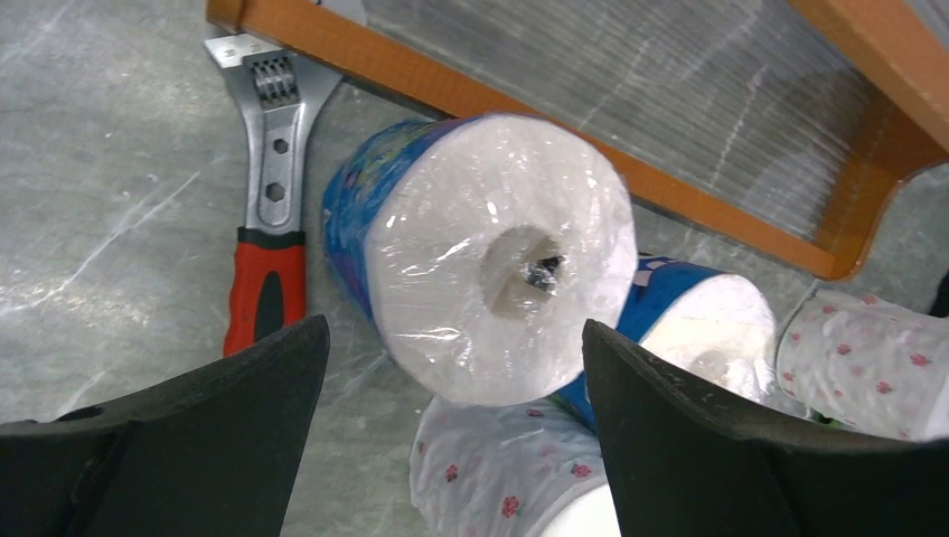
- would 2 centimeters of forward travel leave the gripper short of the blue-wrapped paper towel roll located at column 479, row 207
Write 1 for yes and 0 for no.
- 1
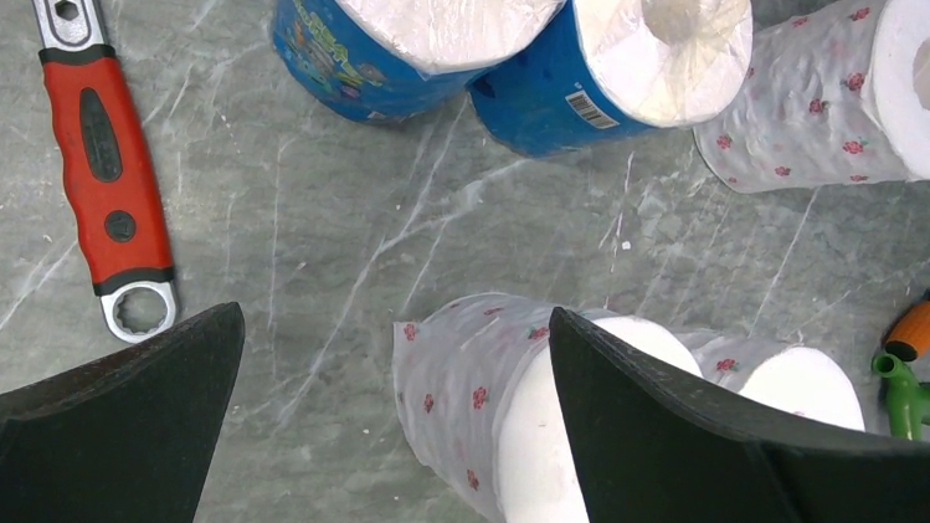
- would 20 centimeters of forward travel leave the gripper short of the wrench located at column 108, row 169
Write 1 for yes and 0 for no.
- 0
